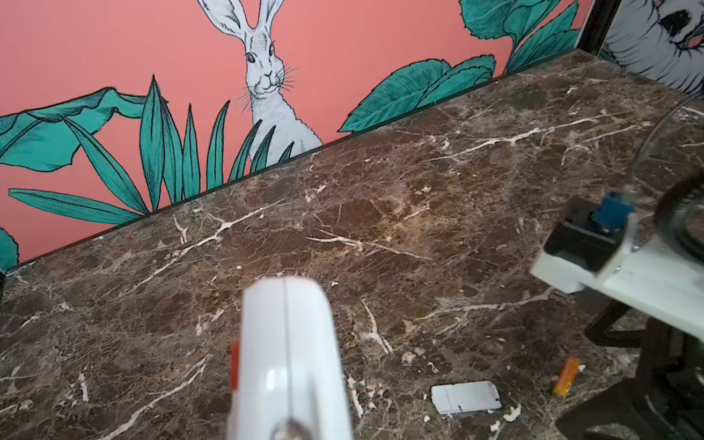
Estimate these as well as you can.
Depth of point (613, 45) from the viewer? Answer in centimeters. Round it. roughly 85 cm
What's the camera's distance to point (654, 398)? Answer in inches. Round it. roughly 9 in
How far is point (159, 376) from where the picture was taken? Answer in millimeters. roughly 381 mm
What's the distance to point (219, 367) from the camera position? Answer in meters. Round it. roughly 0.39 m
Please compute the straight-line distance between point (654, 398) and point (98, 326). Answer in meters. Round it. roughly 0.54 m
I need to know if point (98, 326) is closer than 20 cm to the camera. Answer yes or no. no
